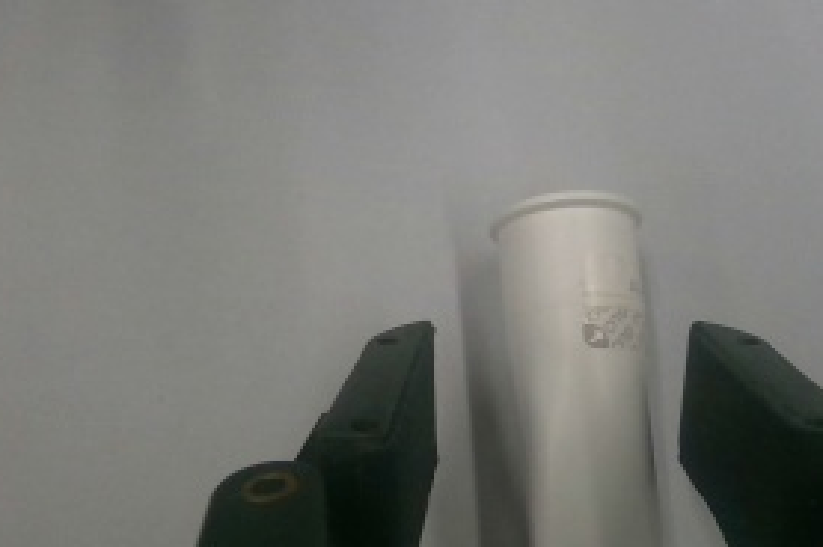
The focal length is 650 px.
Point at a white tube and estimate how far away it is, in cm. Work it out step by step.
Position in the image: (574, 313)
Endpoints: (527, 448), (649, 437)
Apparent span = √((649 - 527)² + (448 - 437)²) = 122 px
Real span ≈ 1.9 cm
Depth = focal length · real span / apparent span = 650 · 1.9 / 122 = 10.1 cm
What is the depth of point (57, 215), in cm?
12.5
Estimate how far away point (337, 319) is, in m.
0.123
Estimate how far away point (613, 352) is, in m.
0.100
